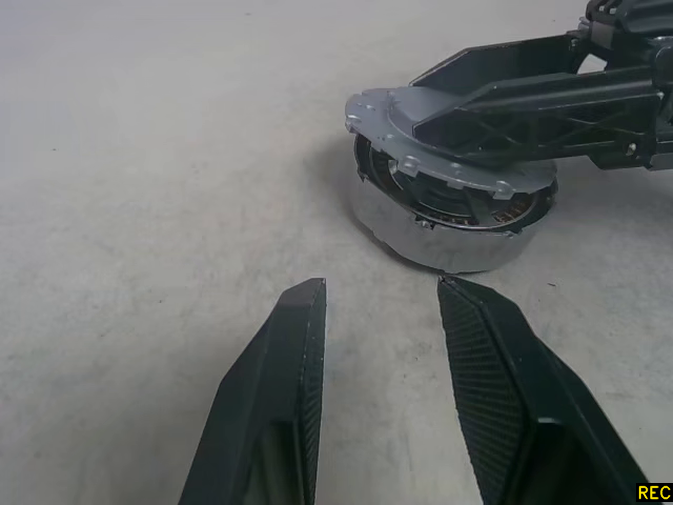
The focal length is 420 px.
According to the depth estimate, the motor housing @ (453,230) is 142 millimetres from the camera.
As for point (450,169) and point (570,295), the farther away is point (570,295).
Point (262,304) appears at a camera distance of 144 millimetres.
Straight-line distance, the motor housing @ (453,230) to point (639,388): 84 millimetres.
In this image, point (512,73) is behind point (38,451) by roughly 63 millimetres.
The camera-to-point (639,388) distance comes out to 141 millimetres.
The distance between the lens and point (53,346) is 127 millimetres.
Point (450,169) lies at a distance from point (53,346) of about 137 millimetres.
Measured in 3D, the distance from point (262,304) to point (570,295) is 121 millimetres.
